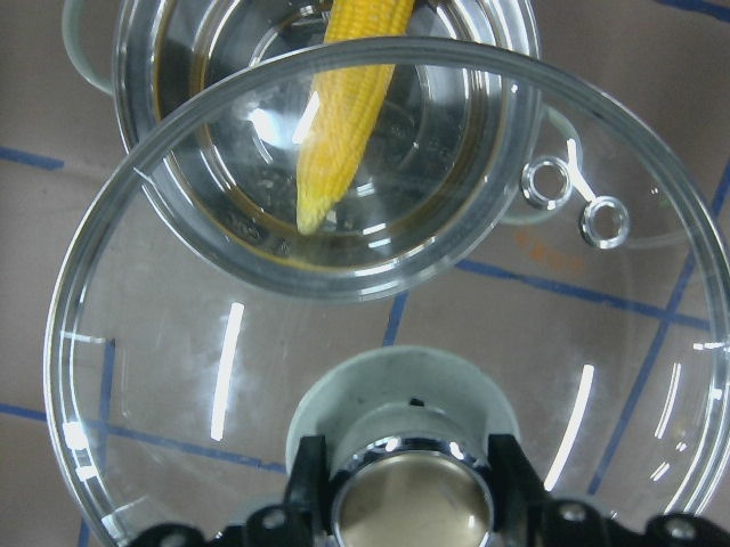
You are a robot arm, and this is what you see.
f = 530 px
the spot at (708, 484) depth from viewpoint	19.5cm
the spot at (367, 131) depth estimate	35.8cm
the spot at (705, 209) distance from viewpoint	18.0cm
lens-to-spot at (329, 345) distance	48.1cm
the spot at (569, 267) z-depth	46.0cm
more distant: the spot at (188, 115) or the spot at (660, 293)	the spot at (660, 293)
